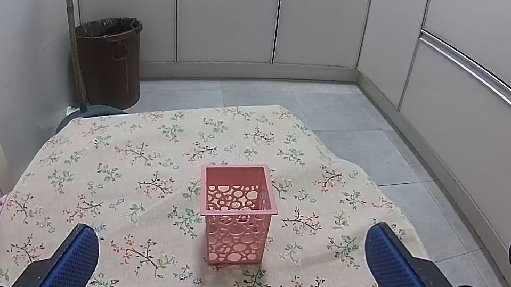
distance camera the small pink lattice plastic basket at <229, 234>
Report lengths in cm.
34

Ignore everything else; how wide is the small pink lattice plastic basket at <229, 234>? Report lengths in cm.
7

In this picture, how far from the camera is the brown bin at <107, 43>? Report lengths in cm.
98

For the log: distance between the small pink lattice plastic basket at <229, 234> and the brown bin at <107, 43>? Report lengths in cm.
85

